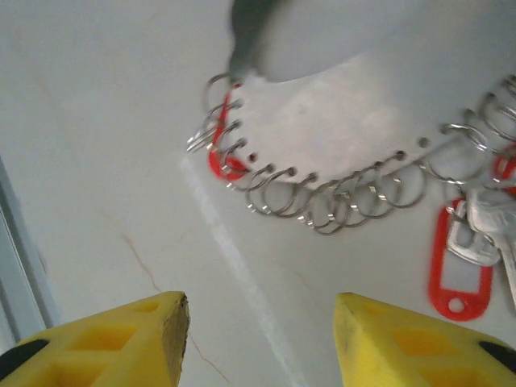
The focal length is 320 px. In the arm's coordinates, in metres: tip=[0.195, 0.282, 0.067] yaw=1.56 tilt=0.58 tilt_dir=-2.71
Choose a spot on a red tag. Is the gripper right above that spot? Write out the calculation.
Red tag: pixel (476, 302)
Going straight down, the gripper lands at: (292, 271)
Offset right in the picture ≈ 0.074 m
Offset up in the picture ≈ -0.007 m
Picture right, in the arm's axes = (cos(yaw), sin(yaw)) = (cos(1.56), sin(1.56)) = (0.011, 1.000)
Picture up, in the arm's axes = (-sin(yaw), cos(yaw)) = (-1.000, 0.011)
Move = offset right × picture right + offset up × picture up = 0.074 × (0.011, 1.000) + (-0.007) × (-1.000, 0.011) = (0.008, 0.074) m
Goal = tip + move = (0.195, 0.282) + (0.008, 0.074) = (0.203, 0.356) m
Distance to move = √(0.008² + 0.074²) = 0.074 m
Lined up (within 0.02 m)? 0.074 ≥ 0.02, so no
